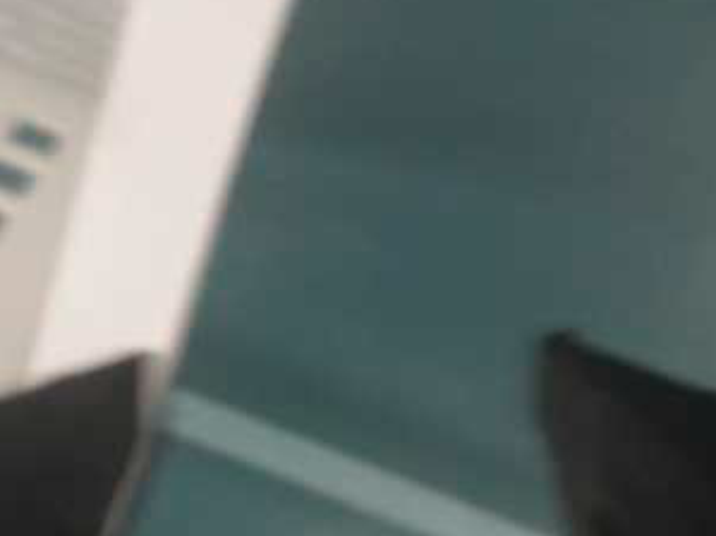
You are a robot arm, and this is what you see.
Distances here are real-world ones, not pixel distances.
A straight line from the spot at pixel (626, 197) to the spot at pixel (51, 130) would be 11.6 cm long.
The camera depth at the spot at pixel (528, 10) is 30.3 cm.
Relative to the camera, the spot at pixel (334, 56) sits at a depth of 31.3 cm.
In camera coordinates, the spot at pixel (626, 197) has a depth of 31.8 cm.
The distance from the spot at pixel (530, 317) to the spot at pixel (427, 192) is 3.6 cm.
